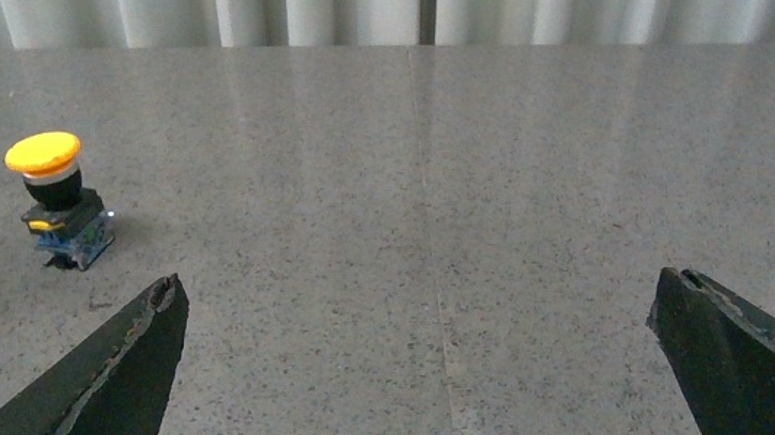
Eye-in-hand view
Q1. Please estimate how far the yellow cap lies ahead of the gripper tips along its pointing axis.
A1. 7.9 in

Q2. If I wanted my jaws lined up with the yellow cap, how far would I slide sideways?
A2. left by 7.2 in

